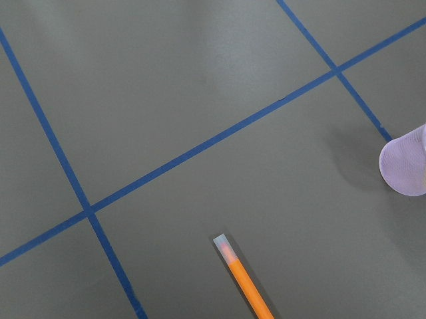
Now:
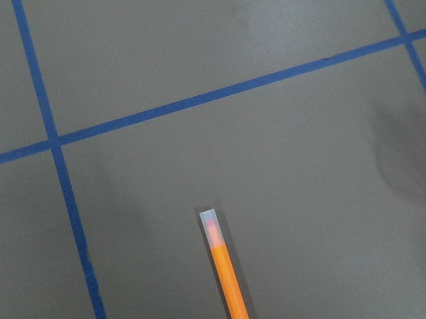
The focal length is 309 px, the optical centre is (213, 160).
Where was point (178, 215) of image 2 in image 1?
[197, 245]
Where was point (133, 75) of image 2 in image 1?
[138, 145]
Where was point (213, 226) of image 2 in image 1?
[226, 247]
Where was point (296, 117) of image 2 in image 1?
[269, 148]
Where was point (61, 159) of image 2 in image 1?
[97, 223]
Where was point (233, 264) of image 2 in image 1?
[249, 273]
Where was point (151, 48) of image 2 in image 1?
[147, 122]
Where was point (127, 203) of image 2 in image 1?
[155, 245]
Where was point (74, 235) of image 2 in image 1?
[120, 280]
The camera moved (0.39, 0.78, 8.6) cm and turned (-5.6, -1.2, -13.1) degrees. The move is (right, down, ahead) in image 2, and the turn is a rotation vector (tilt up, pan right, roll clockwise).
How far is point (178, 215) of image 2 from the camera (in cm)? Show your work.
In image 1: (197, 245)
Lens distortion: small
With the camera's turn undone = (197, 245) rotated by (5.6, 1.2, 13.1) degrees = (189, 208)
Parallax in x = 189 - 178 = 11 px
Pixels from centre = 189 - 213 = -24 px
Depth = (focal length × move right - pixels from centre × move ahead) / parallax = (309 × 0.39 - (-24) × 8.6) / 11 = (120.51 - (-206.4)) / 11 = 326.91 / 11 = 29.7 cm
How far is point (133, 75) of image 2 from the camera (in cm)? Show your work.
In image 1: (138, 145)
Lens distortion: small
With the camera's turn undone = (138, 145) rotated by (5.6, 1.2, 13.1) degrees = (153, 99)
Parallax in y = 99 - 75 = 24 px
Pixels from centre = 99 - 160 = -61 px
Depth = (focal length × move down - pixels from centre × move ahead) / parallax = (309 × 0.78 - (-61) × 8.6) / 24 = (241.02 - (-524.6)) / 24 = 765.62 / 24 = 31.9 cm
